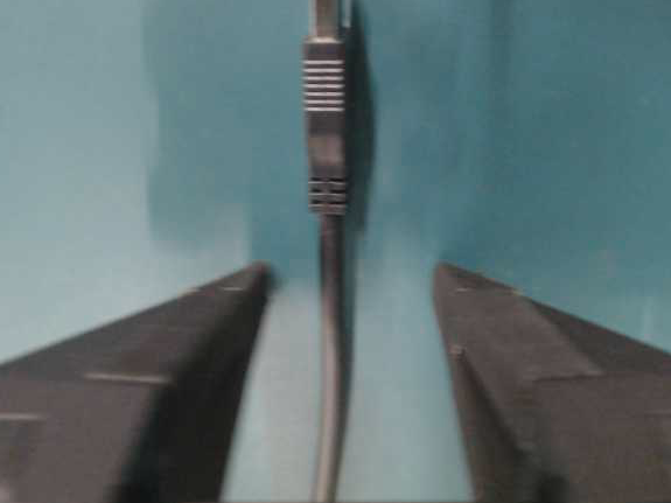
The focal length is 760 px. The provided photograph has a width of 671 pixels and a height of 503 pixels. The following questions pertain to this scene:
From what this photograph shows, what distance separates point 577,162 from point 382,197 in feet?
0.132

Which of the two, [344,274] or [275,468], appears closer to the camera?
[344,274]

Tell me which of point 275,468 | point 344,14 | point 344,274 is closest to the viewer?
point 344,14

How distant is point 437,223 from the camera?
0.528 feet

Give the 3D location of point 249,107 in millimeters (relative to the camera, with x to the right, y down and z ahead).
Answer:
(-18, -29, 155)

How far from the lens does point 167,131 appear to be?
0.159 metres

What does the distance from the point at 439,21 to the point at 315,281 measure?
0.061 meters

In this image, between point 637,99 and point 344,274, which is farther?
point 344,274

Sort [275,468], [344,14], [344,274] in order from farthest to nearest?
[275,468] > [344,274] > [344,14]

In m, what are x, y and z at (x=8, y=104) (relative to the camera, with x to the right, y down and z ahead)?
(-0.069, -0.031, 0.160)

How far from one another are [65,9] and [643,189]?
12.2 cm

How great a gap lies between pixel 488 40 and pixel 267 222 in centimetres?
5.9

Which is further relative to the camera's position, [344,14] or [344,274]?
[344,274]

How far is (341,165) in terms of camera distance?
0.489 ft

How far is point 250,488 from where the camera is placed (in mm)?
192

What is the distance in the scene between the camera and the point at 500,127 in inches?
5.99

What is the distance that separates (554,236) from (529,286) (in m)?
0.013

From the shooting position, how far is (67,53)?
154 mm

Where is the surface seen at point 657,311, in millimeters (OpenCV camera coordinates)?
(70, 13, 164)

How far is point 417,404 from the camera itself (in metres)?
0.178

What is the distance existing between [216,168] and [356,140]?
0.030 m

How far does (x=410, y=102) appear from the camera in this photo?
0.152 m

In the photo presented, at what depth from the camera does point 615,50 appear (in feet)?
0.474
